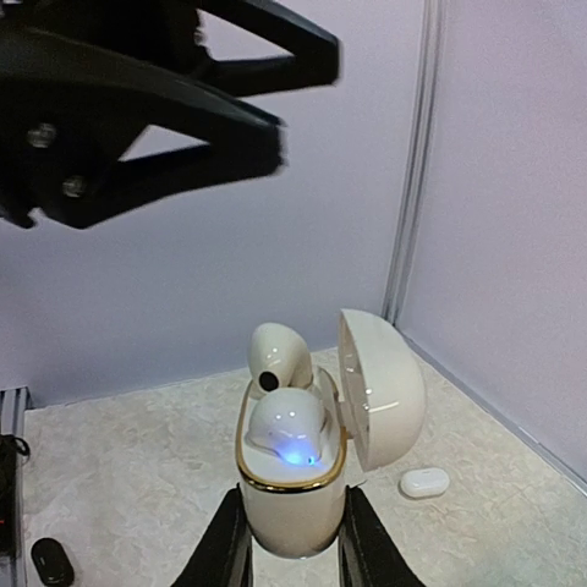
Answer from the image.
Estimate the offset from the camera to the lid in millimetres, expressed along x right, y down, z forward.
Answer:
(17, 21, 72)
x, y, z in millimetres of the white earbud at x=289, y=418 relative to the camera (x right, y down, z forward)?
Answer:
(0, 24, 75)
